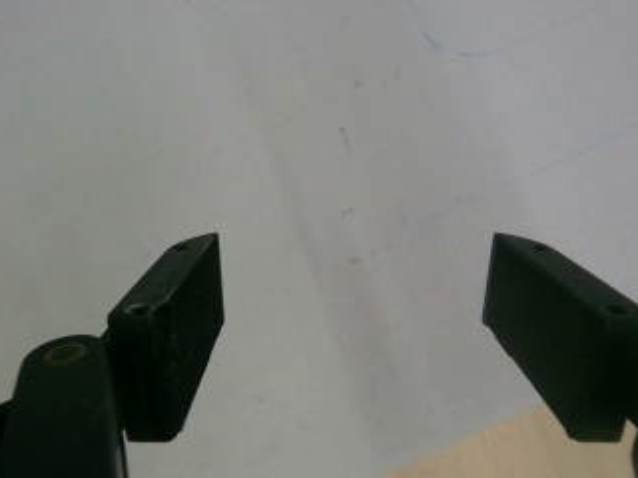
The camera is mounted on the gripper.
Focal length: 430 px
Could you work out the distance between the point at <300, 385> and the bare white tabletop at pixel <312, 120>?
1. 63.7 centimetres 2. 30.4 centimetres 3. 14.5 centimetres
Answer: 3. 14.5 centimetres
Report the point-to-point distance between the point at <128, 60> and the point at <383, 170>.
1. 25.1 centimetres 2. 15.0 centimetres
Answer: 2. 15.0 centimetres
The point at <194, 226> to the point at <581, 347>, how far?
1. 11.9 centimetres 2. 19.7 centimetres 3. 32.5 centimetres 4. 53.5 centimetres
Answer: 2. 19.7 centimetres
